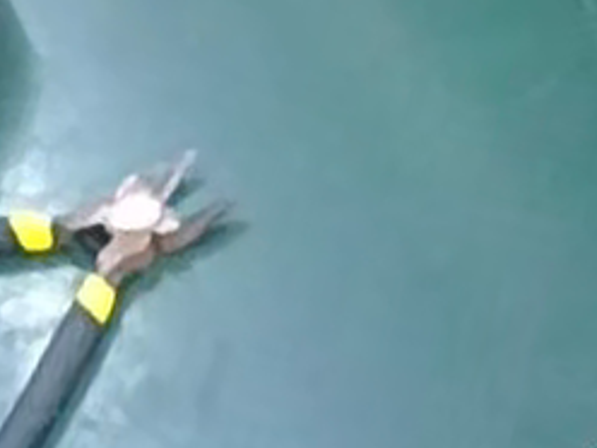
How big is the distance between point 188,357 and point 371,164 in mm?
86

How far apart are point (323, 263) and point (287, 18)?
0.100 m

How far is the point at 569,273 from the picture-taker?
512 mm

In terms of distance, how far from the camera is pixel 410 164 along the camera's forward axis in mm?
541

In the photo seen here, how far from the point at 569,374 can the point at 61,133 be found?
174mm

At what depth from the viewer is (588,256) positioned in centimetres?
51.6

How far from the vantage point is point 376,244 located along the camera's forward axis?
523 millimetres

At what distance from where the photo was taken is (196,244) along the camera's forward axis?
522 millimetres

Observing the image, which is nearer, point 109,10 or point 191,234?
point 191,234

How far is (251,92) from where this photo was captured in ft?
1.835

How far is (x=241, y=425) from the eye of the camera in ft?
1.596

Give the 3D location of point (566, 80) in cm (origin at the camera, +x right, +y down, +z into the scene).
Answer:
(8.5, -4.6, 56.4)

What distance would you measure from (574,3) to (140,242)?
0.170 meters

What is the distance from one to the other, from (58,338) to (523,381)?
128 mm

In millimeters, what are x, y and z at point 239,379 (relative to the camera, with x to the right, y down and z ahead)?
(-16, 43, 496)

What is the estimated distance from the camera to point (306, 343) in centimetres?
50.3

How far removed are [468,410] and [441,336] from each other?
0.026 metres

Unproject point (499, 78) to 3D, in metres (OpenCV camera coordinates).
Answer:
(0.064, -0.046, 0.564)

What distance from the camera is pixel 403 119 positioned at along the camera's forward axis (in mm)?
553
